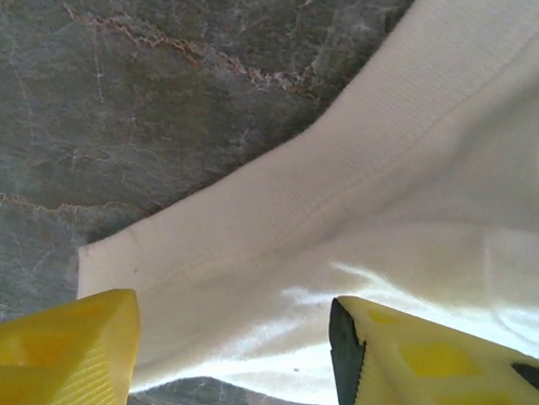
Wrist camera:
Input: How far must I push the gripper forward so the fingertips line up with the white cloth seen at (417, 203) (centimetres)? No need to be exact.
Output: 2 cm.
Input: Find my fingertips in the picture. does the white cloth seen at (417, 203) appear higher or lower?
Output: Higher.
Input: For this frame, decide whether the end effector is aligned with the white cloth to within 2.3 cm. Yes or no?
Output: No.
